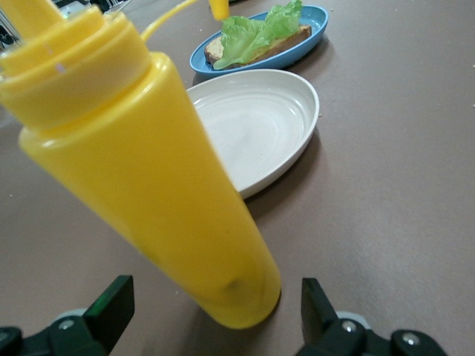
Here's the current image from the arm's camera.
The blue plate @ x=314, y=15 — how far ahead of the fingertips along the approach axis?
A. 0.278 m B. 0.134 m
A. 0.278 m
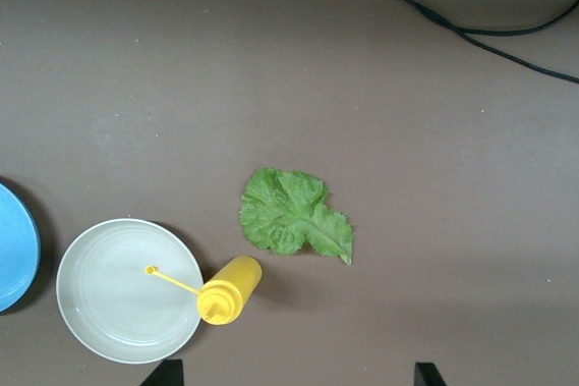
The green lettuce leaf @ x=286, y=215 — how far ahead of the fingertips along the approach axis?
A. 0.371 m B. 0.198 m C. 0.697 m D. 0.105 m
A. 0.371 m
